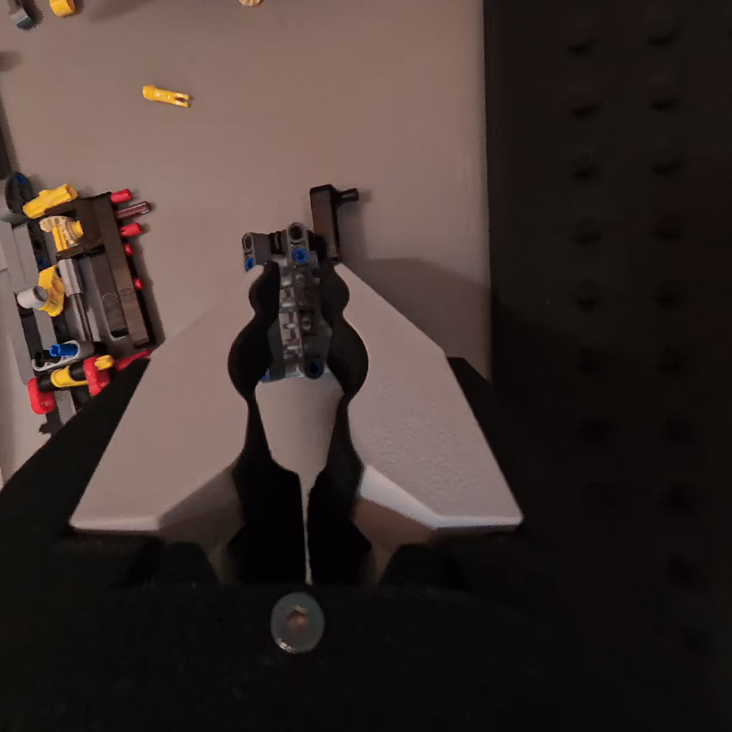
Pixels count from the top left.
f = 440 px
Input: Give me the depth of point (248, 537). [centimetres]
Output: 18.4 centimetres
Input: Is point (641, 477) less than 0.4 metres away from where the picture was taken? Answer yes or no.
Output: yes
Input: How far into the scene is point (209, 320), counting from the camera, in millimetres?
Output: 103 millimetres
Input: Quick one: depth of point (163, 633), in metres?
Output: 0.049 metres
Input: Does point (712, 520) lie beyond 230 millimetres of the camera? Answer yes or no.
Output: no
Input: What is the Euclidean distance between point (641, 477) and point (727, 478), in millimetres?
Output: 24 millimetres
